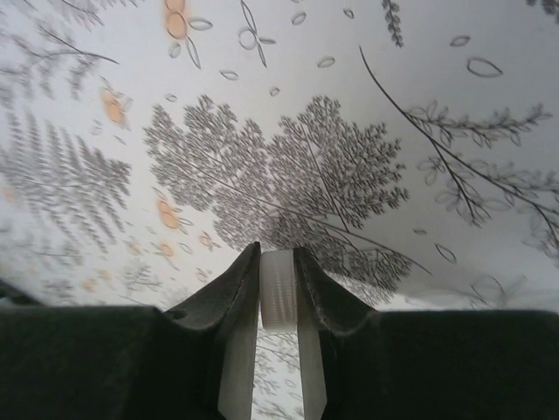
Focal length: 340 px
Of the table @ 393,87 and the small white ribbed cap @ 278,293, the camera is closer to the table.
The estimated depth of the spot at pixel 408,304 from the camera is 13.5 cm.
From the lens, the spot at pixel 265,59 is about 11.7 cm away.
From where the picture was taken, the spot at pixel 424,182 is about 11.0 cm away.
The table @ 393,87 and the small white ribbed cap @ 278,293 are 8.4 cm apart.
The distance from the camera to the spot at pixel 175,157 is 16.0 cm.
